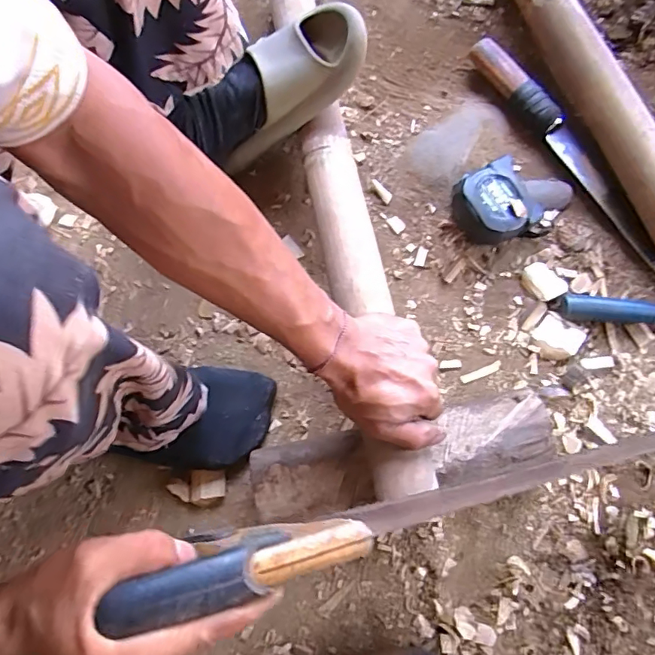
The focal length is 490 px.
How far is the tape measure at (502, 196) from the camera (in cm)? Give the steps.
Edges: (454, 223), (524, 183)
Actual span ~ 8.9 cm
Apparent span = sqrt((524 - 454)**2 + (223 - 183)**2) = 81 px
Depth = focal length * actual span / apparent span = 490 * 8.9 / 81 = 53.8 cm
